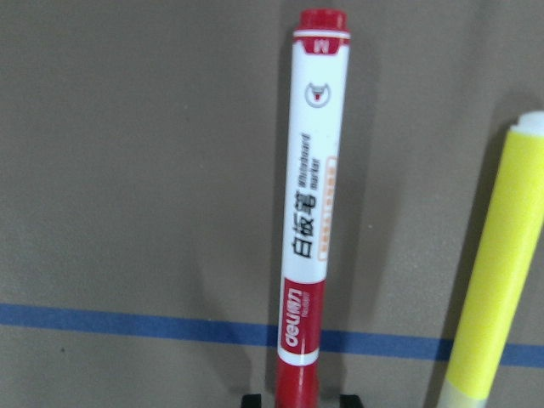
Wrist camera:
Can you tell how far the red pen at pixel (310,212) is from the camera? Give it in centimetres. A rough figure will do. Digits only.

12

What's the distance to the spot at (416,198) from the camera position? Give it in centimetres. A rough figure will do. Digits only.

13

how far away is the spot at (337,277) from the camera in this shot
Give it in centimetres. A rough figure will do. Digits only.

14

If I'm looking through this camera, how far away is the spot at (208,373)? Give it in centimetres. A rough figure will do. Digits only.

16

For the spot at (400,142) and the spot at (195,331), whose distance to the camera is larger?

spot at (195,331)

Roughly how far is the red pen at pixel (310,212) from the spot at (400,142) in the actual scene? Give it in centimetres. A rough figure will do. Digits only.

4

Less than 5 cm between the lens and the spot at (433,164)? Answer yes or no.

No.

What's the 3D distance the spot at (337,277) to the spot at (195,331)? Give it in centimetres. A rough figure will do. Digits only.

6

